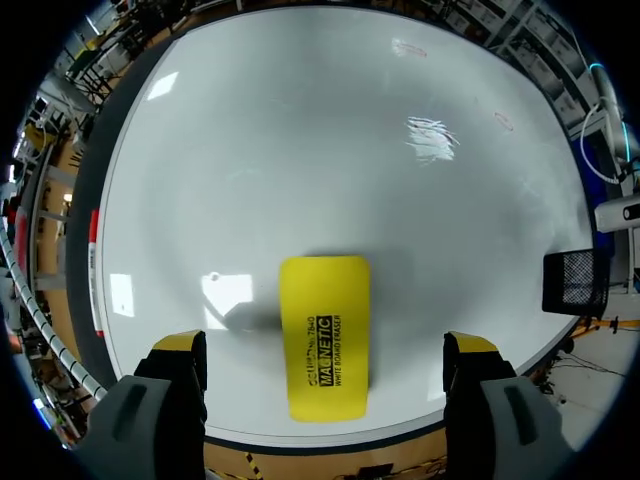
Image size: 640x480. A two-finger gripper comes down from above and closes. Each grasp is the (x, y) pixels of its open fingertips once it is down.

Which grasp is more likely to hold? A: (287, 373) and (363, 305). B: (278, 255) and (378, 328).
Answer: B

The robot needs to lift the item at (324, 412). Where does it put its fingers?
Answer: [[271, 342], [376, 338]]

